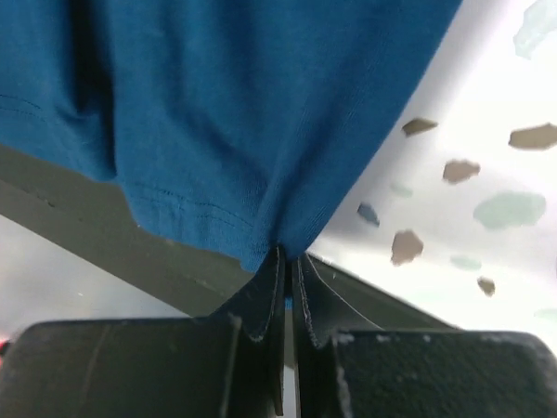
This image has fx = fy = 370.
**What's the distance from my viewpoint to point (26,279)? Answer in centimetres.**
33.7 centimetres.

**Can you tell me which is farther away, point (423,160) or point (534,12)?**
Point (423,160).

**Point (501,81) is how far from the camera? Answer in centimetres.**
9.4 centimetres.

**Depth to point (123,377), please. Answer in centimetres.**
3.1 centimetres.

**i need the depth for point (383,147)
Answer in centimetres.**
12.0 centimetres.

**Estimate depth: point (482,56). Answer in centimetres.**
9.2 centimetres.

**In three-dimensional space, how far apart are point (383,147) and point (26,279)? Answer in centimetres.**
35.2 centimetres.

